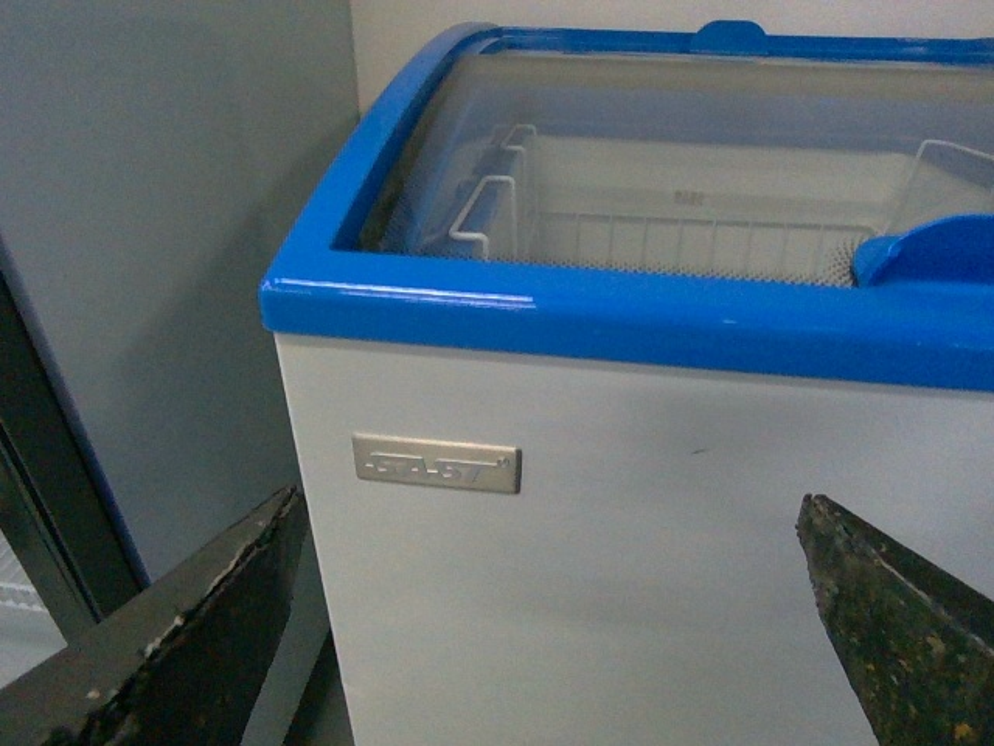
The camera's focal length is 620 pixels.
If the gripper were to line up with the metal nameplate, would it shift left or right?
left
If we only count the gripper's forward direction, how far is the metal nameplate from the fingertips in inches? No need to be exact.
5
